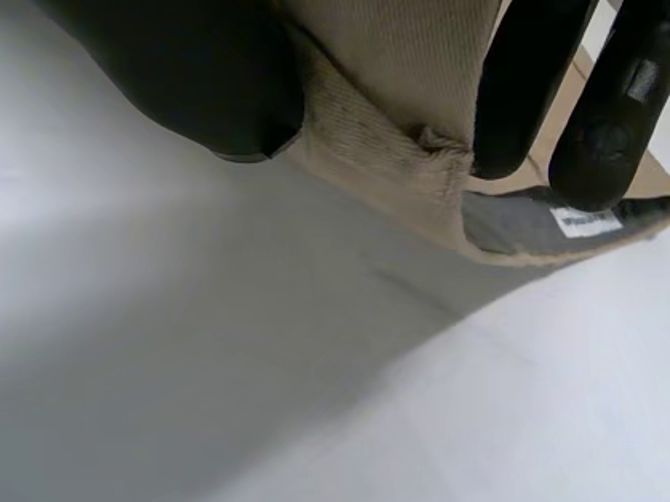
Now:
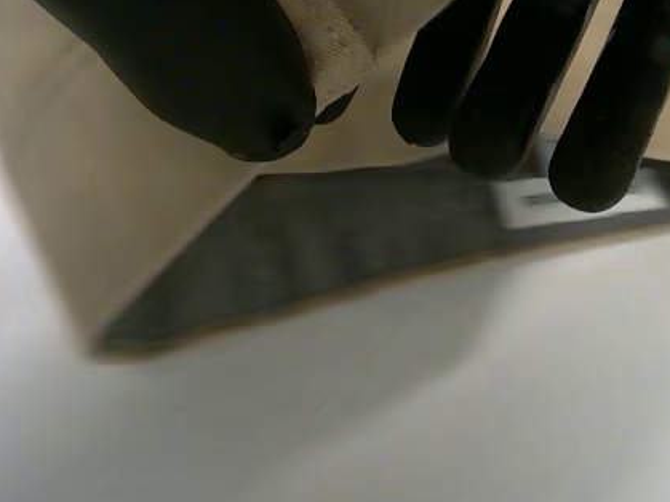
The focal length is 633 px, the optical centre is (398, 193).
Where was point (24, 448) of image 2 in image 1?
out of view
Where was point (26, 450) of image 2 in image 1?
out of view
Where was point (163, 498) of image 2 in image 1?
out of view
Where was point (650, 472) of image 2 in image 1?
out of view
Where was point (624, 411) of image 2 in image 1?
out of view
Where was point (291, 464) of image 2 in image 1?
out of view
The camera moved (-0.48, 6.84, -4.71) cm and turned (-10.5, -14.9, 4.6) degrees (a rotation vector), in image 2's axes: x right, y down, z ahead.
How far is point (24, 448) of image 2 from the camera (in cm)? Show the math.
Same point in image 1: out of view, so can't triangulate
Estimated depth ≈ 14.2 cm
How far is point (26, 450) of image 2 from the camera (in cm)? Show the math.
Same point in image 1: out of view, so can't triangulate
Estimated depth ≈ 14.2 cm
